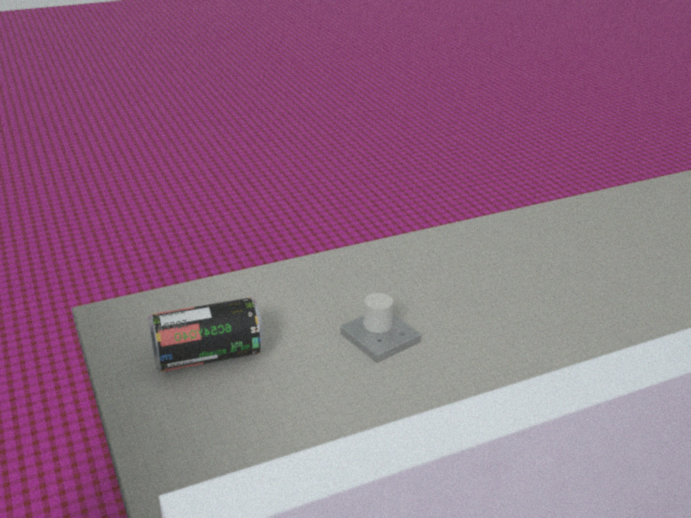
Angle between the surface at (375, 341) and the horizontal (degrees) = 1
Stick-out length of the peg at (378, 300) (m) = 0.035
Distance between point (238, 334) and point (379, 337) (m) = 0.169
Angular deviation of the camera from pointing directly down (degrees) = 59
